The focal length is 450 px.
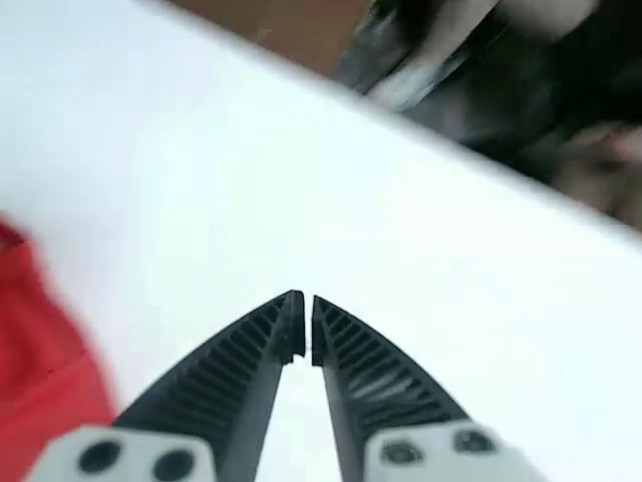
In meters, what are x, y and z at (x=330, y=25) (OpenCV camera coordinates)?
(0.001, -0.538, 1.132)

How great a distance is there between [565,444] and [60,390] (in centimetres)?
36.6

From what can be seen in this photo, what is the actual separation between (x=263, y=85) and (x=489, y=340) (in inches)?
11.53

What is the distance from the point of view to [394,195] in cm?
40.7

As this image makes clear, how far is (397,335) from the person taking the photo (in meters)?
0.347

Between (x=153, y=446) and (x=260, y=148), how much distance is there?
32.0cm

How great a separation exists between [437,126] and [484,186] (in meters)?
1.192

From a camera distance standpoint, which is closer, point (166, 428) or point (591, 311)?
point (166, 428)

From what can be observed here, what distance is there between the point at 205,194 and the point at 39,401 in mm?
164

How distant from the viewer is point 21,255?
0.885 feet

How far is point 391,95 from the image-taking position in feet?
4.925

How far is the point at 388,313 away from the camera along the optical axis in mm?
351

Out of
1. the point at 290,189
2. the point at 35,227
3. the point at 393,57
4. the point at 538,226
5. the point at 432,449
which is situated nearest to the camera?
the point at 432,449

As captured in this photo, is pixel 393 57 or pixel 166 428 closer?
pixel 166 428

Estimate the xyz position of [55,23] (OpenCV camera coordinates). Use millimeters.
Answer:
(-208, -165, 341)

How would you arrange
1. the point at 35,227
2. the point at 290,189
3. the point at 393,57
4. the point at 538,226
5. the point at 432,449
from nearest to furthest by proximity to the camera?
the point at 432,449
the point at 35,227
the point at 290,189
the point at 538,226
the point at 393,57

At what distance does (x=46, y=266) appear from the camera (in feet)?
0.897

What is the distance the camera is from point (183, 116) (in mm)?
354

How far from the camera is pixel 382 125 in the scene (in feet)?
1.440

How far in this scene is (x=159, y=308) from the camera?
0.943 feet

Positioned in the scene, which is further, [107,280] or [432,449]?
[107,280]

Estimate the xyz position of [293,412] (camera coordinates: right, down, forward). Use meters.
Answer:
(-0.024, 0.110, 0.293)

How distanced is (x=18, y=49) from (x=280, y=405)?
308 millimetres
